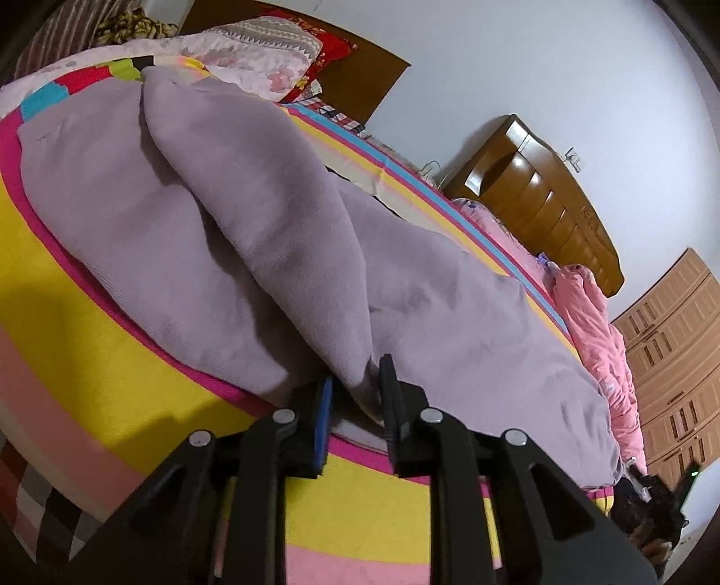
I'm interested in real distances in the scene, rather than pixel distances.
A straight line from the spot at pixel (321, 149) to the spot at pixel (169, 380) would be 314 mm long.
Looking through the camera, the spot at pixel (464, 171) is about 1412 mm away.
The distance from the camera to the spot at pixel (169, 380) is 86 mm.
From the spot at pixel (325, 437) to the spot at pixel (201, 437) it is 37 mm.
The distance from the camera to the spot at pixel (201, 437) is 62 mm.
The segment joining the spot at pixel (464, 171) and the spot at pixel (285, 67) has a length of 1110 mm.
